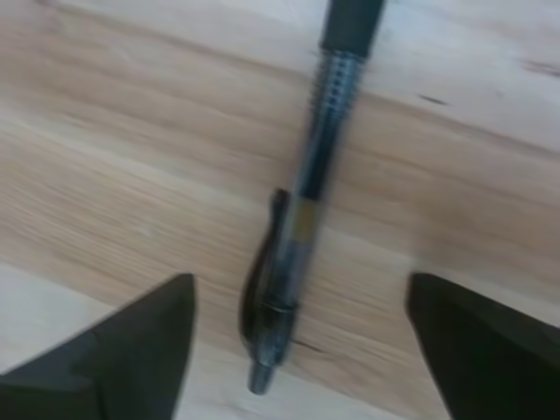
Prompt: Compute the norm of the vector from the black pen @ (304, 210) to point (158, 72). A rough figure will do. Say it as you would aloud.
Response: five centimetres

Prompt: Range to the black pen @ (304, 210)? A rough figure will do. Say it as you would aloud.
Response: ten centimetres

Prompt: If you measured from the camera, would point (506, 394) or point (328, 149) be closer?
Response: point (506, 394)

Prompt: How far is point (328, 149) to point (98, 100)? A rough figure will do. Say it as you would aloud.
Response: six centimetres

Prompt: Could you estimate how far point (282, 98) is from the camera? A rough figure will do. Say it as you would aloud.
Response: ten centimetres

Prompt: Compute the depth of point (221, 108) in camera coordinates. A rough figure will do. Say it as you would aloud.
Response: ten centimetres

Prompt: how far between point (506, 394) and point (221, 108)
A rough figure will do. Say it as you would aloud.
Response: eight centimetres

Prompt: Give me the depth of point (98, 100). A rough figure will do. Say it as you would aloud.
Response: ten centimetres

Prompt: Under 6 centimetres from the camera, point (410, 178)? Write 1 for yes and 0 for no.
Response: 0

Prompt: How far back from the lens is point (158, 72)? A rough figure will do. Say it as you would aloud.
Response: ten centimetres

